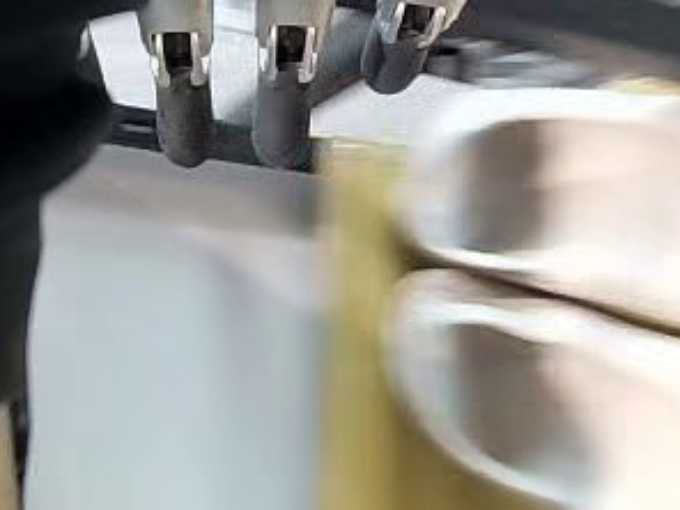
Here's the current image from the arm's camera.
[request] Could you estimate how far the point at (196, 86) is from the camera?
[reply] Around 14.5 cm.
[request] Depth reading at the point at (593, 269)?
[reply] Around 32.9 cm.
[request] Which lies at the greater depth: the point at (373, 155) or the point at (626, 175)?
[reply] The point at (373, 155).
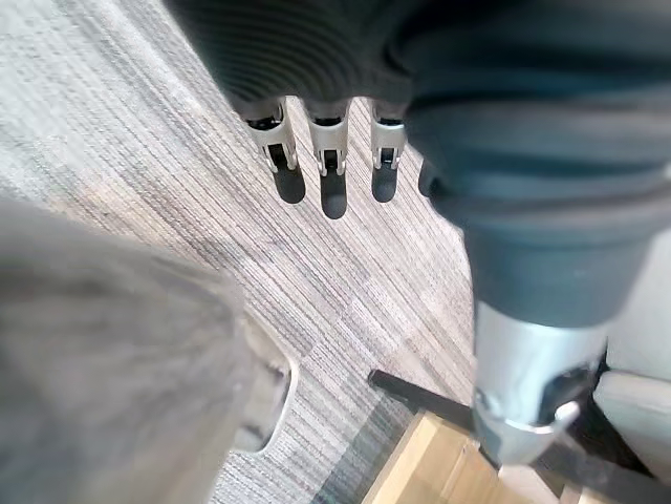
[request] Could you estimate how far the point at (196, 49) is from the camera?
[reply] Around 6.7 cm.
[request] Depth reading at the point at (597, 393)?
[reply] Around 51.7 cm.
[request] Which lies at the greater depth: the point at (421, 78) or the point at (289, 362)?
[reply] The point at (289, 362).
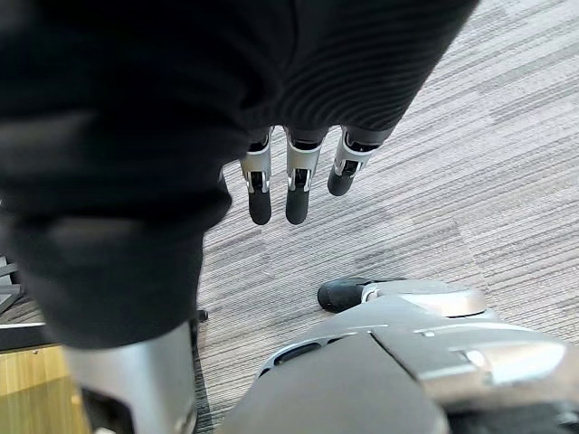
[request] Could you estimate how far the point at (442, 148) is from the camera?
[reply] Around 51.9 cm.
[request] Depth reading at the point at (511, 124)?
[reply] Around 48.7 cm.
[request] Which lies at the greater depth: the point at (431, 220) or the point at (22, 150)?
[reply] The point at (431, 220).
